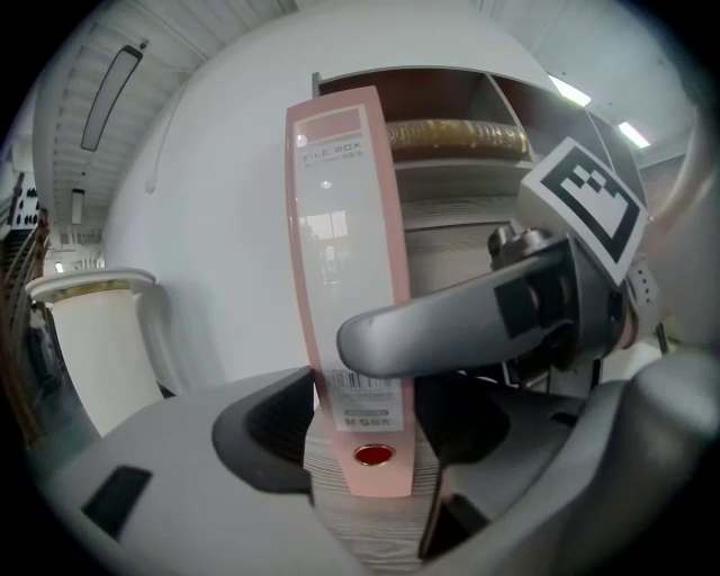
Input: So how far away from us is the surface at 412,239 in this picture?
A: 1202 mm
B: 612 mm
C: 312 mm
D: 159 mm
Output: C: 312 mm
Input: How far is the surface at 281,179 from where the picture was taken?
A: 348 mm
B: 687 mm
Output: A: 348 mm
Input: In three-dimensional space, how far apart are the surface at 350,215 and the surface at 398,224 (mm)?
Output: 22 mm.
